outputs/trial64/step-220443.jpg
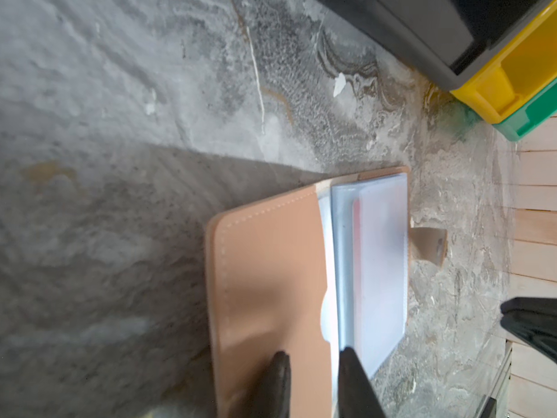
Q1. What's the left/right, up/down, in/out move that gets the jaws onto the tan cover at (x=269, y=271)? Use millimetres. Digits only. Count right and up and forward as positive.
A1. (-13, +24, +15)

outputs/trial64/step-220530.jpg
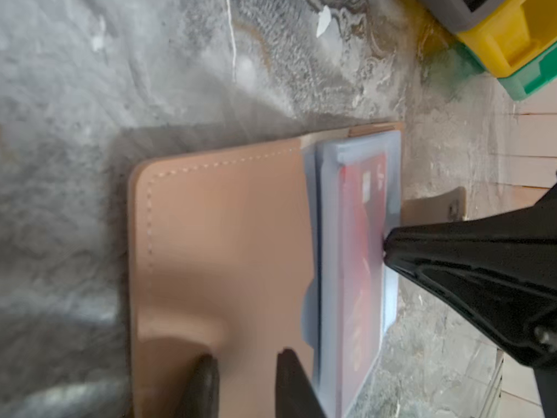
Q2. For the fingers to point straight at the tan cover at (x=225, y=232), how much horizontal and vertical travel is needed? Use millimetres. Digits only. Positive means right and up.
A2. (-4, +27)

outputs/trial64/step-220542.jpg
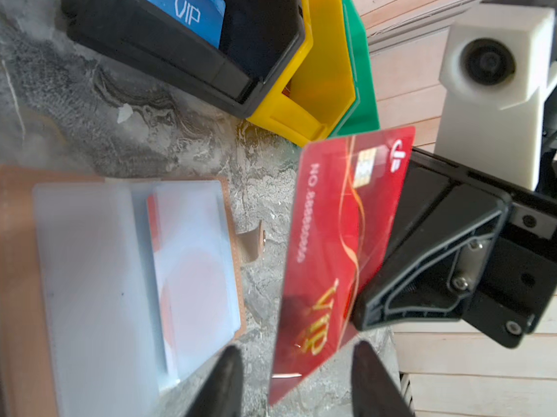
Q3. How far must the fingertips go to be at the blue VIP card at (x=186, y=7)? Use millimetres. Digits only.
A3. 197

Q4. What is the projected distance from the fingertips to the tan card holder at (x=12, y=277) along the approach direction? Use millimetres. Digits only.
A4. 20

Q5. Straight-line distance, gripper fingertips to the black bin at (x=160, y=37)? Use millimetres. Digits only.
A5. 143

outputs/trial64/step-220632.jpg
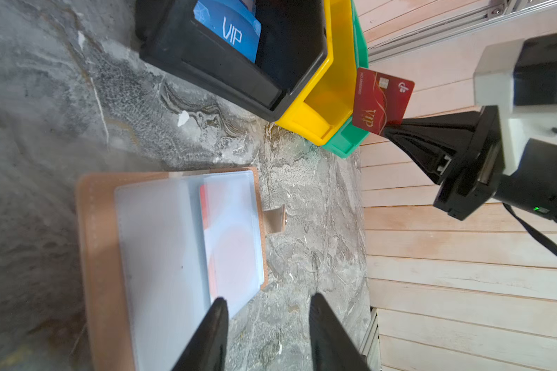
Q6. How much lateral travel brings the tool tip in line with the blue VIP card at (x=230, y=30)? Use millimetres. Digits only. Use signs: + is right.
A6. -26

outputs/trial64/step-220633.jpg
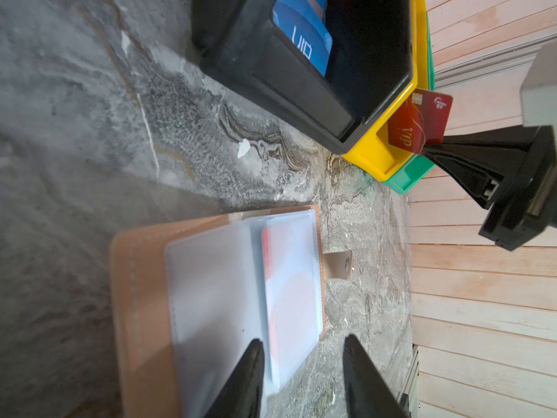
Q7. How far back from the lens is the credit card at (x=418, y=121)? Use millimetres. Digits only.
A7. 213

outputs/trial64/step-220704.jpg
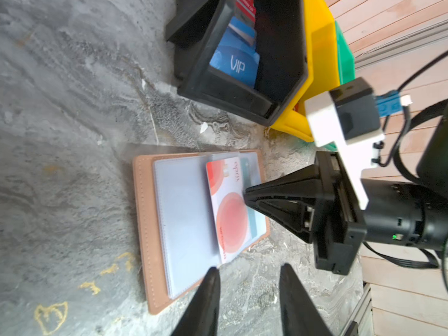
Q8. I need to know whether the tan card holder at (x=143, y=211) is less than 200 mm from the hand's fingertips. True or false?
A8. True

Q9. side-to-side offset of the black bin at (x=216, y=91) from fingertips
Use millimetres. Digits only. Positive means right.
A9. -25

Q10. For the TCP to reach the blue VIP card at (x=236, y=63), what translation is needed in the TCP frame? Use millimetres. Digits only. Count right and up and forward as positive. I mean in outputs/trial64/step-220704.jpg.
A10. (-11, +76, +177)

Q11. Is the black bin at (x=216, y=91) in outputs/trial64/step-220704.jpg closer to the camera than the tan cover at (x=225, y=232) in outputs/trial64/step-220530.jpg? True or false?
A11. False

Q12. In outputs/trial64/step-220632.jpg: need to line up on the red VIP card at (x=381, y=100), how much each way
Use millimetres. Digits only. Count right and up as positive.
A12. (+123, +40)

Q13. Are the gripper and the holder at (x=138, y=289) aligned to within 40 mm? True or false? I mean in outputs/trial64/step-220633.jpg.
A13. False

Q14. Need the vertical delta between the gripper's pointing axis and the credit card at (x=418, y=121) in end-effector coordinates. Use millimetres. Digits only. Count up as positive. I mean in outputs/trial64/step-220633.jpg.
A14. +64

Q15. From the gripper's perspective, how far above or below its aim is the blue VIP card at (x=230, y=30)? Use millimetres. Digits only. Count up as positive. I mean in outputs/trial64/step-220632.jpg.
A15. +98

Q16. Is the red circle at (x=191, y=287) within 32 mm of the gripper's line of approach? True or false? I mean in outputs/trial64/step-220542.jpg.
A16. False

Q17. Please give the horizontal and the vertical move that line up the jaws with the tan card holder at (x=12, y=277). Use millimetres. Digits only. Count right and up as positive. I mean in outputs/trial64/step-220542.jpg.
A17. (-89, +13)

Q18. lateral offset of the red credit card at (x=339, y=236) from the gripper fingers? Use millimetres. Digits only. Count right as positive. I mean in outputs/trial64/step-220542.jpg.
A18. +14

